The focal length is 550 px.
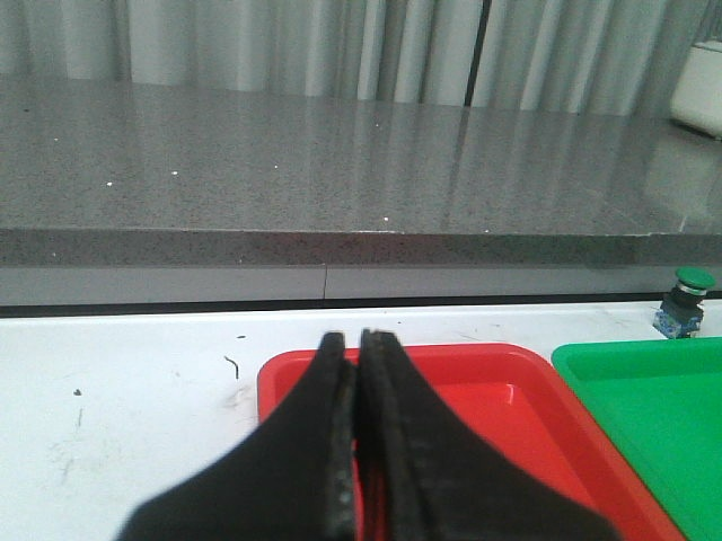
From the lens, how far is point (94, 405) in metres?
0.44

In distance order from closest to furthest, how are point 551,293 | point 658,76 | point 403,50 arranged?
point 551,293 → point 403,50 → point 658,76

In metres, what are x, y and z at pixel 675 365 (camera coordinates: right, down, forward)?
(0.311, 0.120, 0.554)

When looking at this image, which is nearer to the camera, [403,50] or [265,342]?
[265,342]

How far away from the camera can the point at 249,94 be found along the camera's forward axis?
108.5 cm

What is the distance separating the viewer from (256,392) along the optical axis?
475 millimetres

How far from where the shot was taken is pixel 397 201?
651 millimetres

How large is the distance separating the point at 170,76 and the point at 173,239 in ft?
2.12

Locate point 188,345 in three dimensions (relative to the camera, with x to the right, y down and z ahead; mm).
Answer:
(-163, 94, 524)

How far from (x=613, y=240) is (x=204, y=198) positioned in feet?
1.50

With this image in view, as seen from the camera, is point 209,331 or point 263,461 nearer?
point 263,461

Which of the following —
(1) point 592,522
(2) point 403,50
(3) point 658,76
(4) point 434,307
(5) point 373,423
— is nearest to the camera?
(1) point 592,522

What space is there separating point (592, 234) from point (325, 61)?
68.1cm

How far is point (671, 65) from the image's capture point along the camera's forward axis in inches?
49.21

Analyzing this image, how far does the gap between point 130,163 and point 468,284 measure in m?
0.43

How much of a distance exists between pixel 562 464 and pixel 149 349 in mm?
367

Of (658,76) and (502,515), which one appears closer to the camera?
(502,515)

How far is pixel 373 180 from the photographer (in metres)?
0.71

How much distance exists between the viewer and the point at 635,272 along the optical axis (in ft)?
2.23

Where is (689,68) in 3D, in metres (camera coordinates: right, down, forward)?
(0.695, -0.376, 1.182)

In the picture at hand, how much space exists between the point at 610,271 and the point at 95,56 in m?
0.95

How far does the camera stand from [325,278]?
59.4 cm

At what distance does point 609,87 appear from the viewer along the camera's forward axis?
1.27 meters
